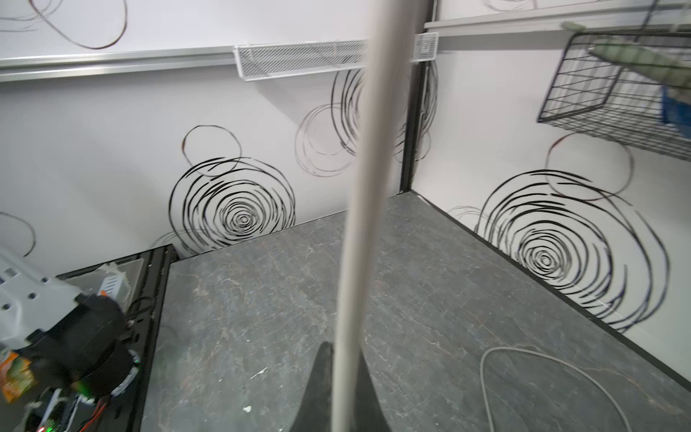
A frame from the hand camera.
From where the picture was taken, the point at 259,103 is about 22.3 inches away.
The point at 217,82 is at a depth of 20.3 inches.
The range from the camera to the point at 539,16 is 15.9 inches.
The distance separating the point at 539,16 and the point at 165,340 is roughly 32.4 inches.
Between the point at 106,349 and the point at 333,229, the greater distance from the camera belongs to the point at 333,229.
In camera coordinates, the point at 444,366 has a depth of 14.6 inches.
The scene depth at the point at 165,340 is 16.7 inches.
